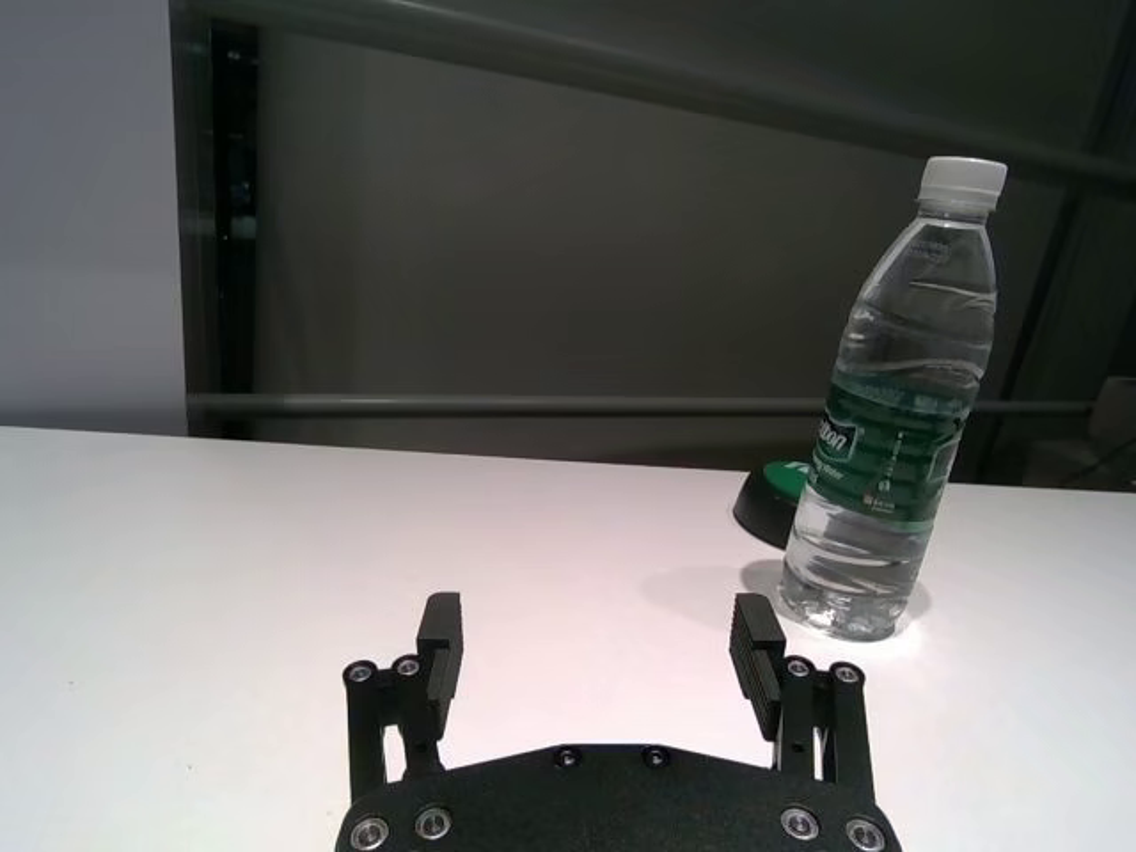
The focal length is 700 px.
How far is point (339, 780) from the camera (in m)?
0.214
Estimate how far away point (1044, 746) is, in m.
0.275
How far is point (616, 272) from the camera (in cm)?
92.3
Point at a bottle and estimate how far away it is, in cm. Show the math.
Position in the image: (916, 338)
Opposite edges: (826, 631), (973, 160)
Apparent size = √((973 − 826)² + (631 − 160)²) = 493 px
Physical size ≈ 21.1 cm
Distance from the camera = focal length × physical size ÷ apparent size = 700 × 21.1 ÷ 493 = 30.0 cm
